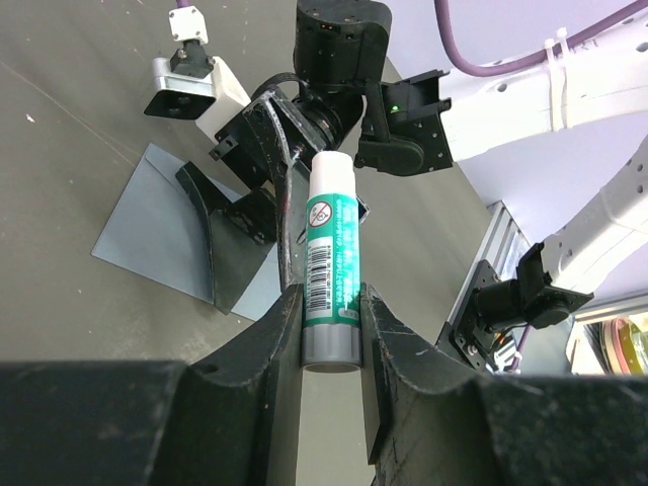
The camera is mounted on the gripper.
Find the true width of the green-and-white glue stick. (in centimetres) Format: JSON
Answer: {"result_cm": 1.8}
For this image, determine the depth of the green-and-white glue stick. (in centimetres) Format: JSON
Answer: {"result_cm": 11.7}
